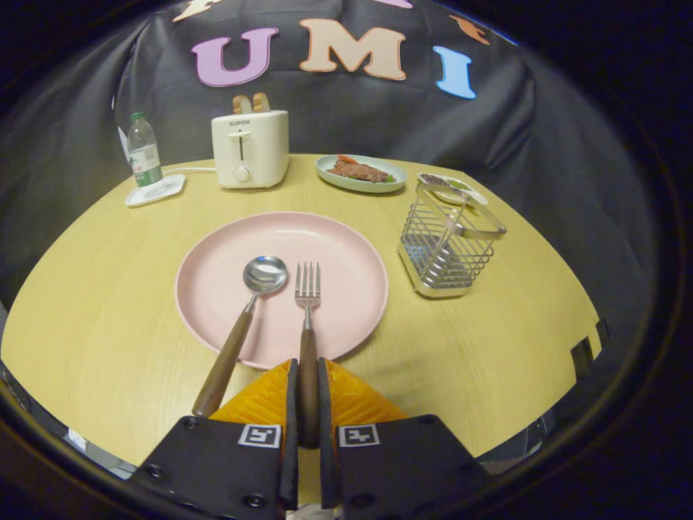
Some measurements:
How far is point (256,124) from where the picture was taken? Measure in m. Digits only.

0.299

How far is point (441,370) from where the picture was taken? Measure in m. Digits only.

0.175

How far is point (134,340) from where the picture was taken? Measure in m. Digits only.

0.144

How far is point (182,159) from where the picture was taken? Measure in m. Digits only.

0.612

How far is point (343,141) from where the picture was taken? Measure in m. Digits only.

0.689

How far is point (494,205) from where the picture was taken? Measure in m. Digits only.

0.537

How far is point (178,317) from me, looking through this camera? Measure in m. Digits only.

0.179

distance point (178,317) and point (343,141)
Measure in m. Digits only.

0.740

